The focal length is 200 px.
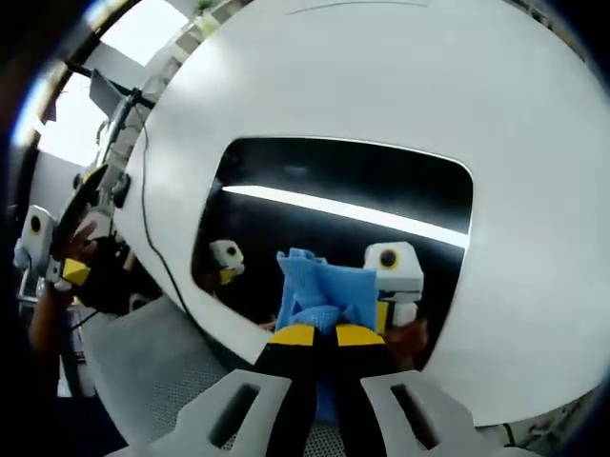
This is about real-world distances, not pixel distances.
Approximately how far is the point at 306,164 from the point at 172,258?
20.1 cm

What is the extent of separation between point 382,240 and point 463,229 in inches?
2.25

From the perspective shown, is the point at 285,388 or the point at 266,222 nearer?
the point at 285,388

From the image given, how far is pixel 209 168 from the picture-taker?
0.645ft

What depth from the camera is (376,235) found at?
0.125 meters

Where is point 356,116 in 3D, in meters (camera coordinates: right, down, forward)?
(0.035, -0.096, 0.144)

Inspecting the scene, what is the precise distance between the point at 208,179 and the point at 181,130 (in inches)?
6.30

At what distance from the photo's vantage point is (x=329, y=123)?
0.496 ft

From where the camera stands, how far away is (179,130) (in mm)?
250

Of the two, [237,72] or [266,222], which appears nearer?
[266,222]

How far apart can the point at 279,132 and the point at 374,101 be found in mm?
90

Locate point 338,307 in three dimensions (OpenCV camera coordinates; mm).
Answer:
(14, 44, 112)

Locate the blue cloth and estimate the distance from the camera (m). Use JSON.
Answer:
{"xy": [319, 286], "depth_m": 0.116}

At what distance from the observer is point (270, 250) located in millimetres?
150

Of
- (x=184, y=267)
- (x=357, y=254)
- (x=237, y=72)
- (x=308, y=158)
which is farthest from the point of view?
(x=237, y=72)

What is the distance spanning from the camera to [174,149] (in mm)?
244

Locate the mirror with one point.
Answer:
(343, 219)

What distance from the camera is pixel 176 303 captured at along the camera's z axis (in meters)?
0.197

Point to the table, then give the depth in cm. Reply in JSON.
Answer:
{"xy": [400, 76], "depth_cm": 13.4}

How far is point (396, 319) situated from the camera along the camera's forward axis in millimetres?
113
